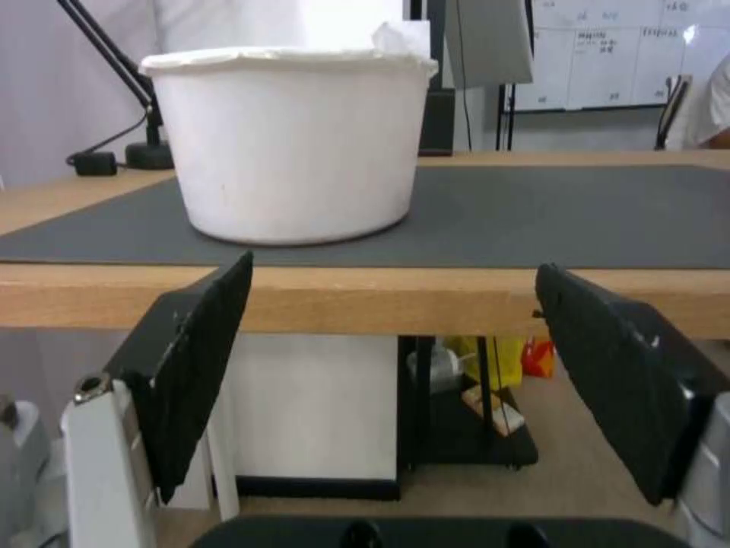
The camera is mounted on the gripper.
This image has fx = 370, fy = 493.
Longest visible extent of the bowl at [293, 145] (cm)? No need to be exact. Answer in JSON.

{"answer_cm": 19}

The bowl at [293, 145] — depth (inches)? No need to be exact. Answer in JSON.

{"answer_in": 10}

